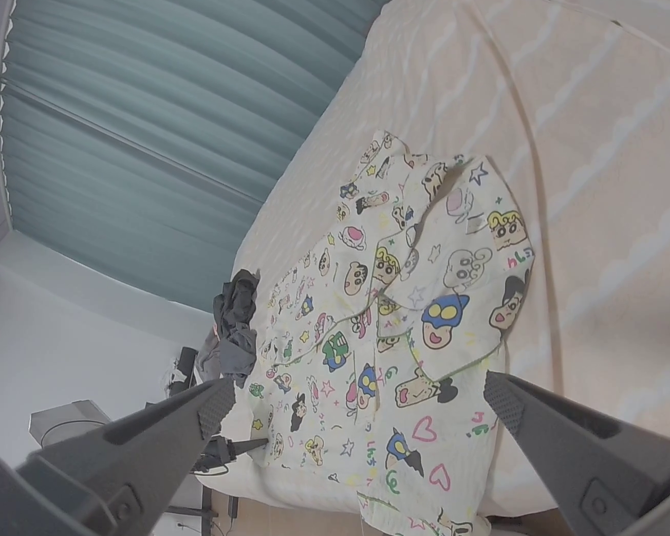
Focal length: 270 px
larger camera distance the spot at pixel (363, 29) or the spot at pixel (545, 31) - The spot at pixel (363, 29).
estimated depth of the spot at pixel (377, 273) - 34.2 centimeters.
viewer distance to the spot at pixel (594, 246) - 13.9 centimeters.
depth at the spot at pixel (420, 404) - 22.6 centimeters.
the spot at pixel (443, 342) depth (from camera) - 21.0 centimeters.
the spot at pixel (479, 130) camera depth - 25.1 centimeters.
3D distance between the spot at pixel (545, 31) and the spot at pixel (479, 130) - 14.2 centimeters.
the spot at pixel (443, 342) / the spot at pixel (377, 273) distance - 14.8 centimeters.
